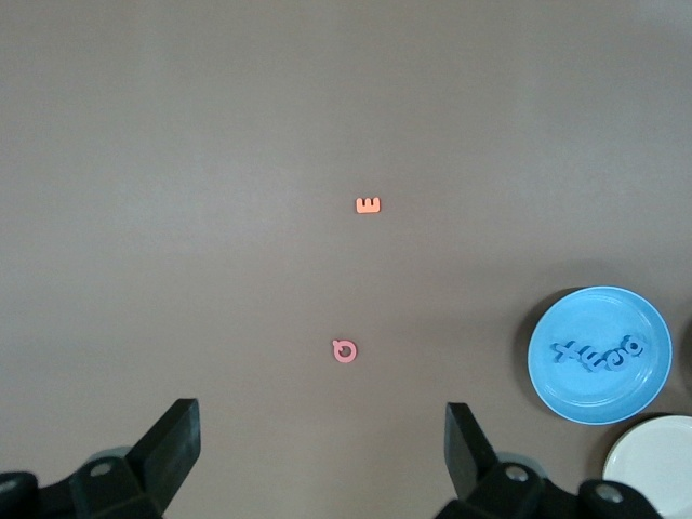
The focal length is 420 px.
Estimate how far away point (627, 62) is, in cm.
56.7
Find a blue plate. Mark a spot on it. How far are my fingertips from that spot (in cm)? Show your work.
Where the fingertips would meet: pixel (323, 422), depth ≈ 16.4 cm
Blue plate: pixel (599, 346), depth ≈ 59.8 cm
Ahead = object depth - fingertip depth = 59.8 - 16.4 = 43.4 cm
Right of the fingertips ≈ 37.0 cm
Down from the fingertips ≈ 5.6 cm
Straight-line distance = sqrt(ahead^2 + right^2 + down^2) = sqrt(43.4^2 + 37.0^2 + 5.6^2) = 57.3 cm
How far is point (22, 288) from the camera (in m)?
0.62
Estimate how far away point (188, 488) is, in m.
0.64
